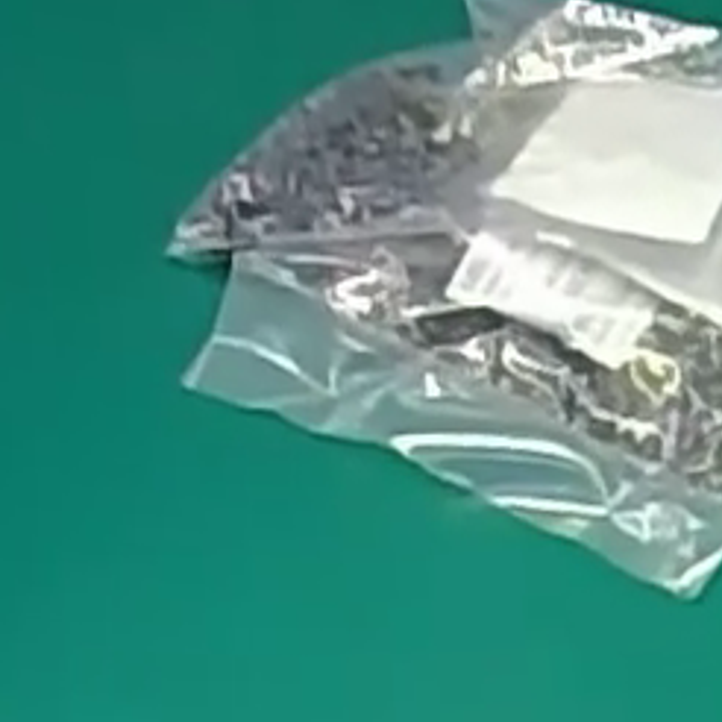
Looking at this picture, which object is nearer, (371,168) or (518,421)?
(518,421)

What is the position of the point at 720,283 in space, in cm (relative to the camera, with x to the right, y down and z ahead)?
(7.9, -1.7, 42.0)

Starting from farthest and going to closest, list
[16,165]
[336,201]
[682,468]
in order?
[16,165] → [336,201] → [682,468]

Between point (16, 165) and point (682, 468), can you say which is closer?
point (682, 468)

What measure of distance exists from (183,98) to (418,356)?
0.41 meters

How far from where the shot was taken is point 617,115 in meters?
0.45

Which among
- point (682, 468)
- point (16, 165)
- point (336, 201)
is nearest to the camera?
point (682, 468)

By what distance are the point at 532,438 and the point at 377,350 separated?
0.143 feet

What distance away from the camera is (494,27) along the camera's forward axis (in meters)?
0.52

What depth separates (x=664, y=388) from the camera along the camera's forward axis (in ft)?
1.37

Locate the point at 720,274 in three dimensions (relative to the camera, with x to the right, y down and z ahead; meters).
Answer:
(0.079, -0.019, 0.419)

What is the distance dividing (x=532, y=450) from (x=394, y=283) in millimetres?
53

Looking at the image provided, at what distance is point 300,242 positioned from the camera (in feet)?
1.47

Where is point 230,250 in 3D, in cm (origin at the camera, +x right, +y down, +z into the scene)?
(-3.0, -2.5, 45.9)

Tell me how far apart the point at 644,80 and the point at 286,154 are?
0.287ft

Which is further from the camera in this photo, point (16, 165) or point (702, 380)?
point (16, 165)

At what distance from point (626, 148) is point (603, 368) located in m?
0.05

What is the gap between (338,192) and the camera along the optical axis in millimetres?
450

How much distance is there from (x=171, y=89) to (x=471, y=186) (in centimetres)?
40.2

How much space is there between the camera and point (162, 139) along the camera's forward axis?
2.818 feet

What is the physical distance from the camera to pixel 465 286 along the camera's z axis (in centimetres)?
43.3

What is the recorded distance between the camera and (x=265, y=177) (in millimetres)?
466

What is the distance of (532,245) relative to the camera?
0.42m
